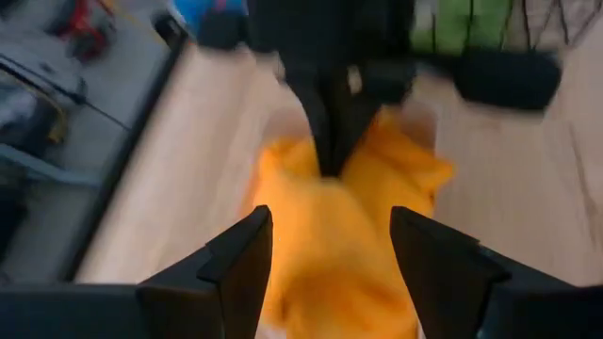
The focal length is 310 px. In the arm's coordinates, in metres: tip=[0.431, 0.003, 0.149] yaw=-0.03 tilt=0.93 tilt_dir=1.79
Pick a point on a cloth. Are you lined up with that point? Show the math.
Cloth: pixel (337, 297)
Spot straight below the gripper: (359, 266)
Gap right in the picture ≈ -0.015 m
Gap up in the picture ≈ -0.013 m
Picture right, in the arm's axes = (cos(yaw), sin(yaw)) = (cos(-0.03), sin(-0.03)) = (1.000, -0.030)
Picture up, in the arm's axes = (-sin(yaw), cos(yaw)) = (0.030, 1.000)
Move = gap right × picture right + gap up × picture up = -0.015 × (1.000, -0.030) + (-0.013) × (0.030, 1.000) = (-0.015, -0.013) m
Goal = tip + move = (0.431, 0.003) + (-0.015, -0.013) = (0.416, -0.010) m
Length of the move = √((-0.015)² + (-0.013)²) = 0.01985 m
Lined up (within 0.02 m)? 0.01985 < 0.02, so yes
